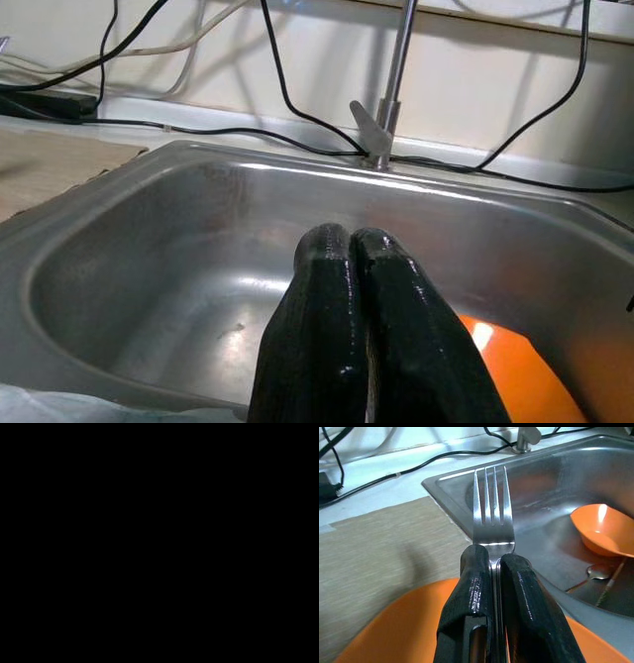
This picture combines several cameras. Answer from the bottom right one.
What's the depth to the bowl at (604, 529)?
[A] 199.5 cm [B] 53.0 cm [C] 387.0 cm [D] 102.8 cm
B
Give me the range from the camera to the silver fork at (493, 534).
[A] 18.9 cm [B] 12.4 cm
B
The spoon at (598, 571) — depth?
[A] 44.1 cm [B] 133.8 cm [C] 76.8 cm [D] 233.1 cm
A
Distance of the surface at (328, 611) from the lens?
[A] 8.7 cm [B] 41.1 cm [C] 89.2 cm [D] 18.9 cm
D
In three-dimensional space, how far apart are the spoon at (598, 571) and the bowl at (604, 529)?
[A] 4.1 cm [B] 6.4 cm [C] 15.6 cm [D] 10.0 cm
C
